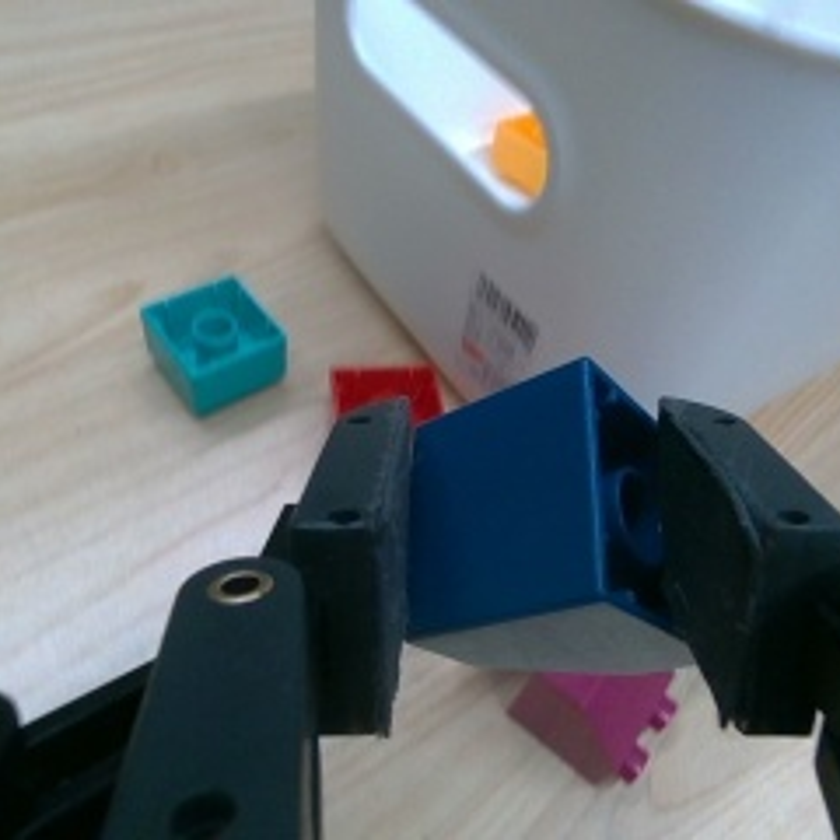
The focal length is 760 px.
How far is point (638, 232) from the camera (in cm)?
15.6
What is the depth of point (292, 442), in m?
0.23
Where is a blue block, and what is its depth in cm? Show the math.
Pixel: (218, 344)
Endpoints: (158, 368), (266, 318)
Size in pixels = √((266 - 158)² + (368 - 318)²) = 119 px
Real size ≈ 3.5 cm
Depth = focal length × real size / size in pixels = 760 × 3.5 / 119 = 22.4 cm
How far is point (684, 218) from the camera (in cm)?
14.9
